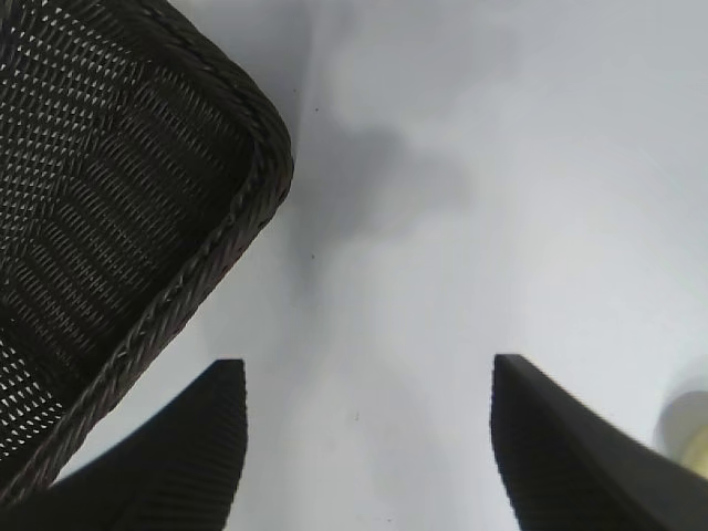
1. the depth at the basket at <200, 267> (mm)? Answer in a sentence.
Along the camera's viewing axis, the basket at <200, 267> is 253 millimeters out.
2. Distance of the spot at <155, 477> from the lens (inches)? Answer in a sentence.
The spot at <155, 477> sits 3.0 inches from the camera.
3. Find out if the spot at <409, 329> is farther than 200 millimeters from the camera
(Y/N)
Y
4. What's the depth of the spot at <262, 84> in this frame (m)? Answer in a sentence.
The spot at <262, 84> lies at roughly 0.336 meters from the camera.
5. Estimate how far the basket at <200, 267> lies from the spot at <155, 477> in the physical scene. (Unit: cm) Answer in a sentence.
The estimated distance from the basket at <200, 267> to the spot at <155, 477> is 18.4 centimeters.
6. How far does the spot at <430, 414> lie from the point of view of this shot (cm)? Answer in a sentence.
The distance from the camera to the spot at <430, 414> is 30.2 centimeters.
